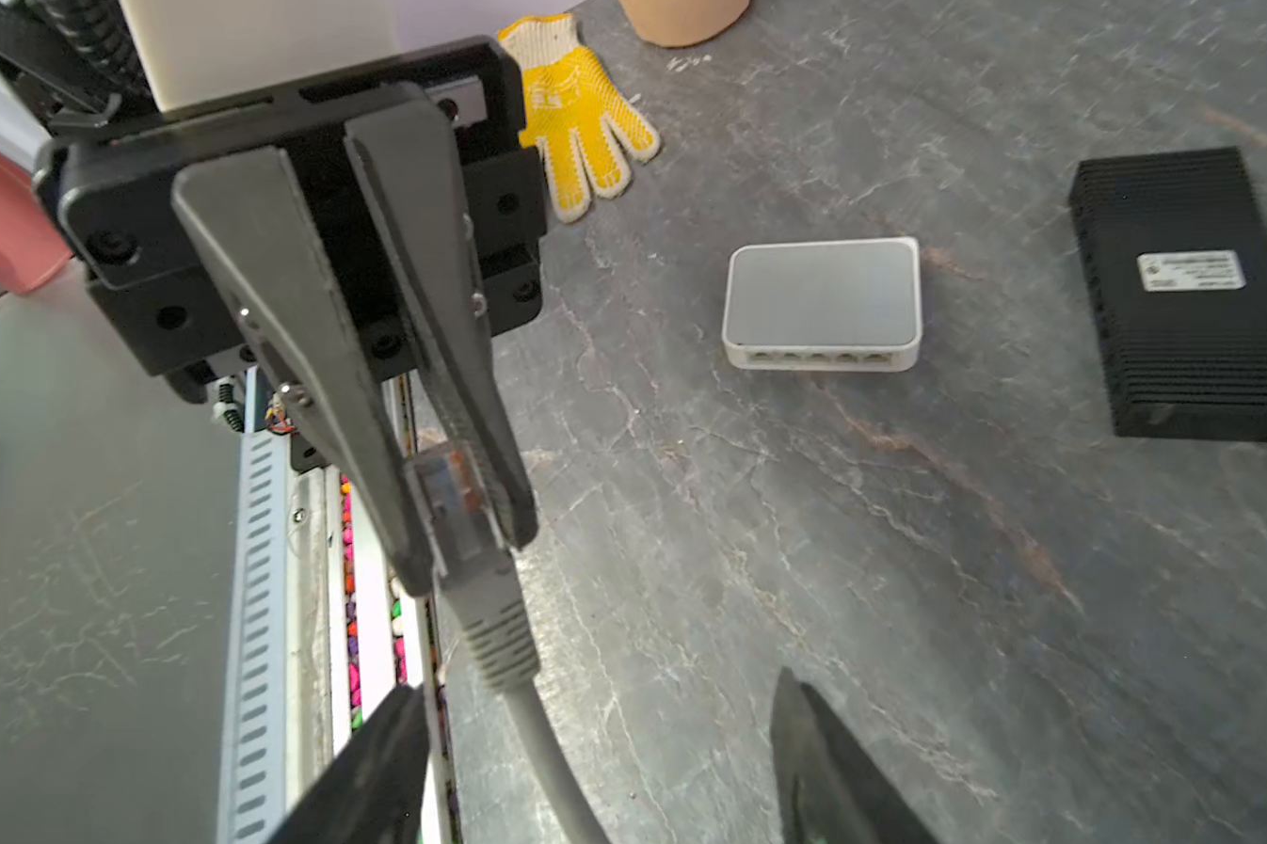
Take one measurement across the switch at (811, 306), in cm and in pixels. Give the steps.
Actual size ≈ 10.4 cm
Edge pixels: (724, 309), (922, 304)
Size in the image = √((922 - 724)² + (309 - 304)²) = 198 px
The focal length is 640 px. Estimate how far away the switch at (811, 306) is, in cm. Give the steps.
Depth = focal length × actual size / size in the image = 640 × 10.4 / 198 = 33.6 cm
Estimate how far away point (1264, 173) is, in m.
0.334
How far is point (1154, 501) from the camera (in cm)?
28.1
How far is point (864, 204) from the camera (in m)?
0.406
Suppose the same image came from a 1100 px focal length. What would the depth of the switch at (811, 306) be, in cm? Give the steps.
Depth = focal length × actual size / size in the image = 1100 × 10.4 / 198 = 57.8 cm
